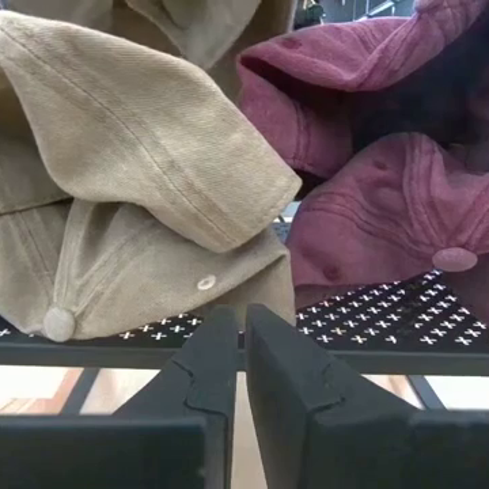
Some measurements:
Prompt: For a straight-on approach to the maroon hat at (455, 110), what lateral and vertical repositioning does the gripper need first?
Response: Right: 5.5 inches / up: 1.6 inches

Prompt: Along the approach direction, how far is the tan hat at (132, 256) past the fingertips?
Response: About 4.1 inches

Prompt: Would the maroon hat at (455, 110) remain out ahead of the end effector after it moves 16 inches forward? (yes/no)
Response: No

Prompt: Which direction and how far sideways to align the fingertips with the tan hat at (132, 256)?
Response: Left: 1.8 inches

